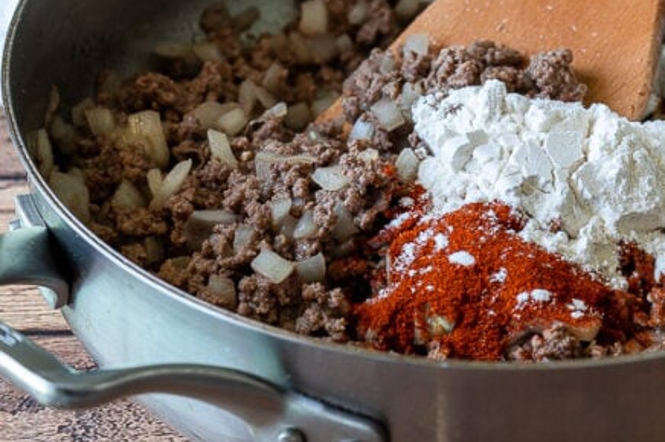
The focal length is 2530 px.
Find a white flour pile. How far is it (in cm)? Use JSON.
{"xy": [604, 176], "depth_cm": 65.3}
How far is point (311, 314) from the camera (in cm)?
64.0
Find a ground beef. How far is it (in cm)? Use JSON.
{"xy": [353, 172], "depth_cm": 66.8}
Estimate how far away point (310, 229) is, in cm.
65.9
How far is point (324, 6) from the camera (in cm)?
77.6
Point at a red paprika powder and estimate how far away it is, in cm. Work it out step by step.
Position in the image: (479, 288)
Edge pixels: (360, 304), (623, 294)
Size in pixels = √((623 − 360)² + (304 − 294)²) = 263 px
Real size ≈ 6.5 cm
Depth = focal length × real size / size in pixels = 2530 × 6.5 / 263 = 62.5 cm
